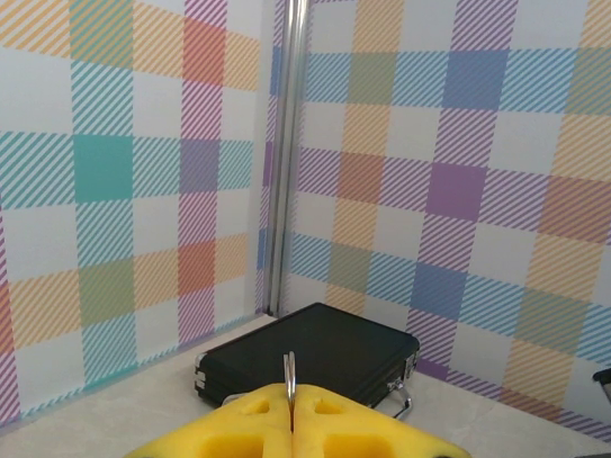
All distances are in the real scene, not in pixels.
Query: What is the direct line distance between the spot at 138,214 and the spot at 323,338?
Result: 13.2 inches
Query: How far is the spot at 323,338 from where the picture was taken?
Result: 26.5 inches
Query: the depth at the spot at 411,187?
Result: 31.1 inches
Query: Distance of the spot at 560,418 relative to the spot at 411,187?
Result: 17.3 inches
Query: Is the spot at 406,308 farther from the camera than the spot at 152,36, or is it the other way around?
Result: the spot at 406,308
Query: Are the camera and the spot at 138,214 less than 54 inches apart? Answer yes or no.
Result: yes
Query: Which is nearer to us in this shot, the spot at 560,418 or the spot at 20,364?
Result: the spot at 20,364
